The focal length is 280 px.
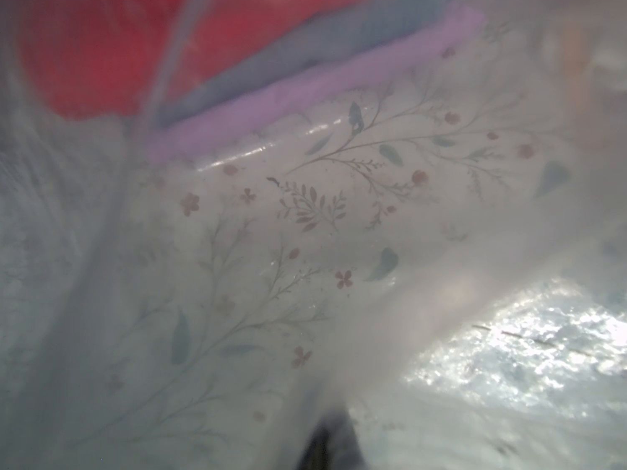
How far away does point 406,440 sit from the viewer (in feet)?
0.544

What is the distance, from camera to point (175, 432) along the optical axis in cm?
18.3

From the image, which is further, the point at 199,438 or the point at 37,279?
the point at 37,279

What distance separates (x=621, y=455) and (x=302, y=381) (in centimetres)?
18.1

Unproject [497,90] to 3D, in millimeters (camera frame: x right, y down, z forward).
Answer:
(142, -104, 211)

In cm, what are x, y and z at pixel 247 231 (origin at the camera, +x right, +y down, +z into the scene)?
(-4.8, -0.2, 20.9)

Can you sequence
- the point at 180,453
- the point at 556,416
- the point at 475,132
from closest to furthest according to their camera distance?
the point at 556,416
the point at 180,453
the point at 475,132

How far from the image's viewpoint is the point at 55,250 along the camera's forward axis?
224 mm

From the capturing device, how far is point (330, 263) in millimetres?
196

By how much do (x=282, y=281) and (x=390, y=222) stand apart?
8.6cm

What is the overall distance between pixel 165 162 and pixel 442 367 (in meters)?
0.245

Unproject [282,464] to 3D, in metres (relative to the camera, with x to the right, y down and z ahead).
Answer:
(-0.019, 0.129, 0.171)

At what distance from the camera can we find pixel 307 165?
8.48 inches

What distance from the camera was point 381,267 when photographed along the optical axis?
191mm

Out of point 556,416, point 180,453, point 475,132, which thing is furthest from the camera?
point 475,132

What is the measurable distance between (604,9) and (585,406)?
0.912 ft

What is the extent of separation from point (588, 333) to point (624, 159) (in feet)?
0.384

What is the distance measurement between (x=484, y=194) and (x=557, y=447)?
0.475 feet

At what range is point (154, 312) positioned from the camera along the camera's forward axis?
20.3cm

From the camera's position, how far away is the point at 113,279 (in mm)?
212

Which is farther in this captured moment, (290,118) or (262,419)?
(290,118)

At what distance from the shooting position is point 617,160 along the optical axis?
188 mm

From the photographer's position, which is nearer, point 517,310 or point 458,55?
point 517,310
